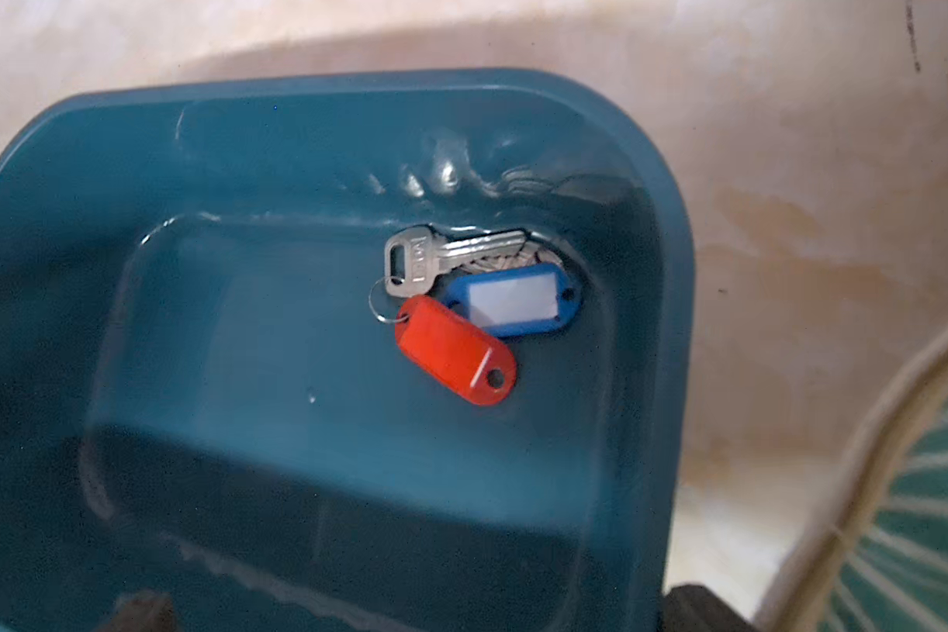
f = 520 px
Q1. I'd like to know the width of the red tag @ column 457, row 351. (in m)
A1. 0.021 metres.

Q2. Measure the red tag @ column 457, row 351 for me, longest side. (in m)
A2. 0.046 metres.

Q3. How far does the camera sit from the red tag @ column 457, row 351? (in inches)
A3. 6.8 inches.

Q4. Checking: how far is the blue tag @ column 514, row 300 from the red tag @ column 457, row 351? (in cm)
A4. 2.5 centimetres.

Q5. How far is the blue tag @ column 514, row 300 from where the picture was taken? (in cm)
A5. 17.3 centimetres.

